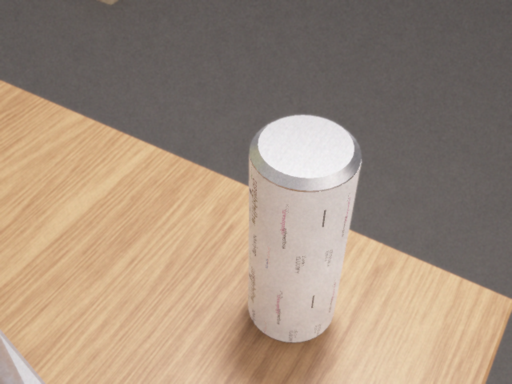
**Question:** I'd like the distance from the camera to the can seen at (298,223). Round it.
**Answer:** 29 cm

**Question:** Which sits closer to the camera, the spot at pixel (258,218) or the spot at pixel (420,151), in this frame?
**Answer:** The spot at pixel (258,218)

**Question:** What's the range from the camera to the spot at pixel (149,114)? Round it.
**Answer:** 165 cm

